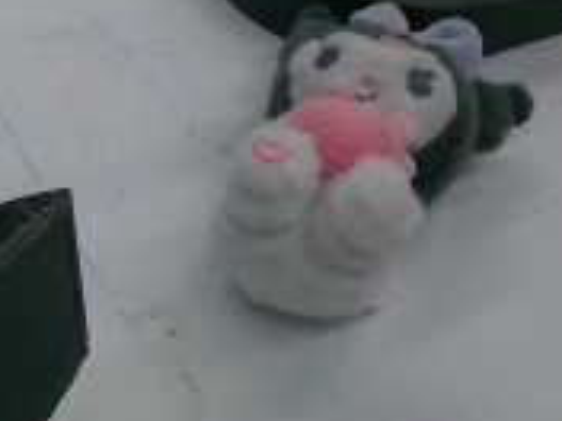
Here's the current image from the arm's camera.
How far back from the lens is pixel <493, 78>, in inches?
The camera is separated from pixel <493, 78> by 11.9 in.

Would you say pixel <11, 301> or pixel <257, 266> is farther from the camera?
Between pixel <11, 301> and pixel <257, 266>, the one lying at greater depth is pixel <257, 266>.

I'd like the distance from the camera to pixel <288, 62>. I need it in inches.
Along the camera's viewing axis, pixel <288, 62> is 8.8 in out.

